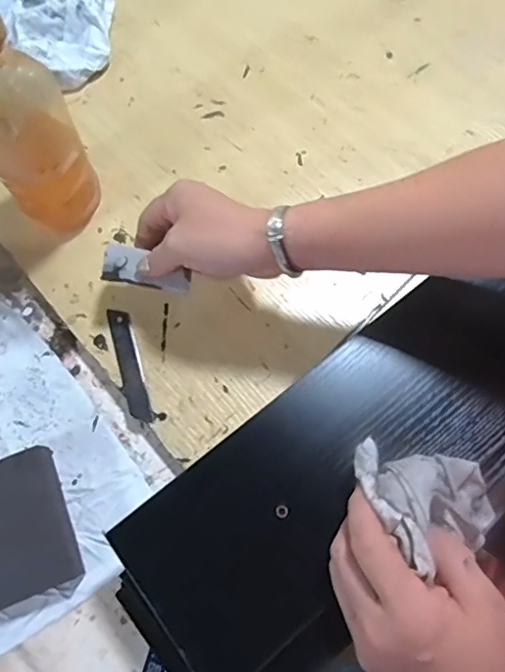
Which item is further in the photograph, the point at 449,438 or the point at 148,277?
the point at 148,277

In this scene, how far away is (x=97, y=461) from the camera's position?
446mm

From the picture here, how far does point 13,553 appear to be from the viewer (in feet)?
1.351

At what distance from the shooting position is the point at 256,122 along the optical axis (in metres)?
0.526

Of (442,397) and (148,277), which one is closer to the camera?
(442,397)

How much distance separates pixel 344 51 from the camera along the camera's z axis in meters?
0.549

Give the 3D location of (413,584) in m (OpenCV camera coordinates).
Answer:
(0.085, 0.131, 0.295)

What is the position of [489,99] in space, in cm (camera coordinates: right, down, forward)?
(23.5, -23.5, 52.9)

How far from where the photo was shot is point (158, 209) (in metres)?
0.409

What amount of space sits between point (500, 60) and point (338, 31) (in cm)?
16.7

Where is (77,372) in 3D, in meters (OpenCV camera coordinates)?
(-0.146, 0.030, 0.467)

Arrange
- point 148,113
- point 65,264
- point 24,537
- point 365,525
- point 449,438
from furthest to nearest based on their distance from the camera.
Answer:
point 148,113
point 65,264
point 24,537
point 449,438
point 365,525

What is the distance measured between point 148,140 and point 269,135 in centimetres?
11.6

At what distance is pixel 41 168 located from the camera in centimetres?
39.9

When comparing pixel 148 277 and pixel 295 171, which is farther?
pixel 295 171

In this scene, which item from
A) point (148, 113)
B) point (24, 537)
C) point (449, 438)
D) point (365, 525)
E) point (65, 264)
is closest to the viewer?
point (365, 525)

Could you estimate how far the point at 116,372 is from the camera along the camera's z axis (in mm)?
452

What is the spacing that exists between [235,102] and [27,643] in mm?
489

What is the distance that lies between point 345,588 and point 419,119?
0.426 m

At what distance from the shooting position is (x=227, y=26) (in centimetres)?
56.4

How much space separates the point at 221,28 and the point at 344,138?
0.612ft

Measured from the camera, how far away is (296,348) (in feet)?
1.495

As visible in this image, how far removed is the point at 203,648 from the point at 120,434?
0.176 metres
